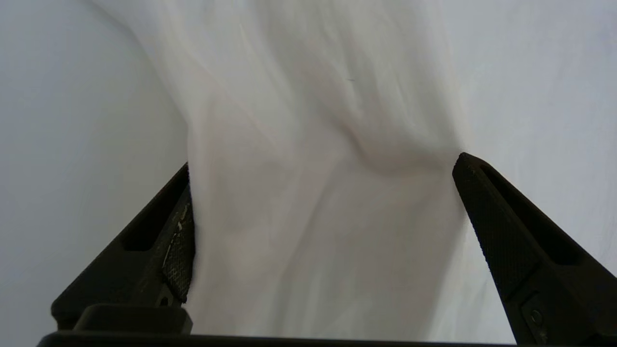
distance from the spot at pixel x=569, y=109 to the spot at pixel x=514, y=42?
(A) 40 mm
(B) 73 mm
(B) 73 mm
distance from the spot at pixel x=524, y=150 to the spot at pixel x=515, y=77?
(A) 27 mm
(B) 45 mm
(B) 45 mm
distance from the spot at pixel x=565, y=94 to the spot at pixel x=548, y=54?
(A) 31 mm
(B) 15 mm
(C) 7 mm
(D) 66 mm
(A) 31 mm
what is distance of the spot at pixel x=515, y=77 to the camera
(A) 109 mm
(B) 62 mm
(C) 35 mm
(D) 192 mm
(D) 192 mm
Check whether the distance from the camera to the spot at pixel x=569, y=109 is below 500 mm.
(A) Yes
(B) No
(A) Yes
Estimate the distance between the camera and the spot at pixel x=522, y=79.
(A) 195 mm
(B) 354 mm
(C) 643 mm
(A) 195 mm
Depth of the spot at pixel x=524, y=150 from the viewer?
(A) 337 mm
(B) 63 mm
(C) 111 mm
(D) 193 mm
(D) 193 mm
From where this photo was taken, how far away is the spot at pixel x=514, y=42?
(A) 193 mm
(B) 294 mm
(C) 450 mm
(A) 193 mm
